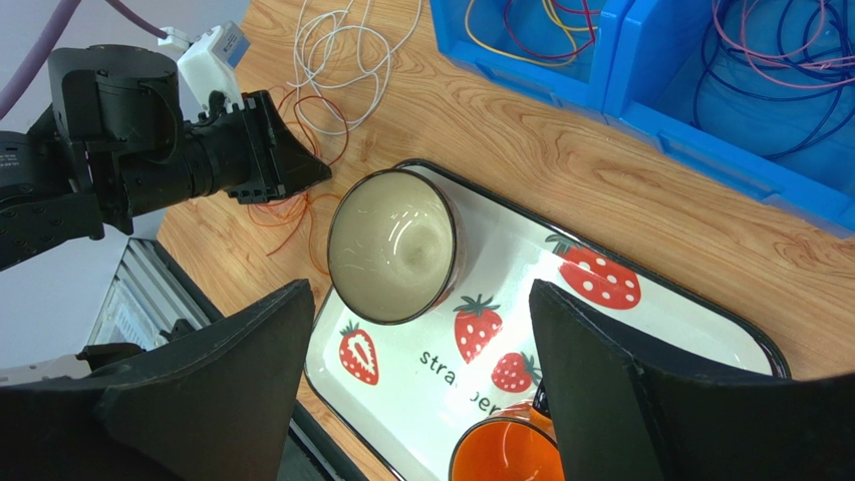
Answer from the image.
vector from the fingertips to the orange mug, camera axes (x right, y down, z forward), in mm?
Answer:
(68, 153, 193)
